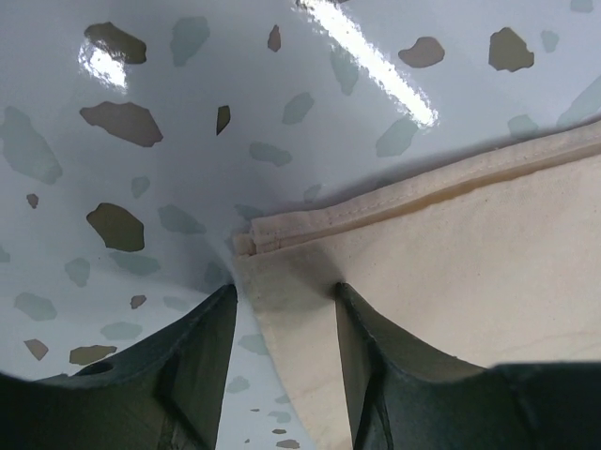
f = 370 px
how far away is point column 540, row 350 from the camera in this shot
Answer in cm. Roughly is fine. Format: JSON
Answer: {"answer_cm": 23}
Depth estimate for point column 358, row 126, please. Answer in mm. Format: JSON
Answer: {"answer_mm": 118}
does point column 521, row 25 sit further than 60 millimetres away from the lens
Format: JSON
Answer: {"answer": true}
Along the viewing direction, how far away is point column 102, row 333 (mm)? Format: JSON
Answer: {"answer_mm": 151}
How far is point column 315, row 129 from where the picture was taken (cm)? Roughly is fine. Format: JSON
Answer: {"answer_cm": 12}
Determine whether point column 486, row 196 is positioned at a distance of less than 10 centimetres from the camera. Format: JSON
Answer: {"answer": false}
